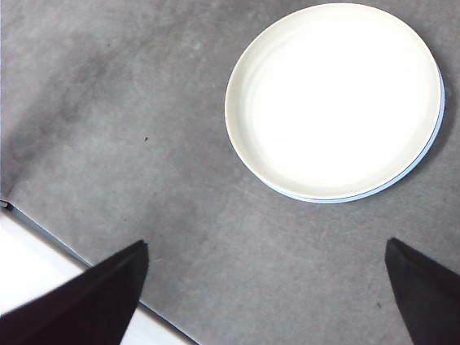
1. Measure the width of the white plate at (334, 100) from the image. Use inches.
I'd estimate 8.0 inches.
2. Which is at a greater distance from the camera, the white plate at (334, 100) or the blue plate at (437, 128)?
The white plate, I'd say.
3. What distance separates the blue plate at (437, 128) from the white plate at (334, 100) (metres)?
Best guess: 0.104 metres.
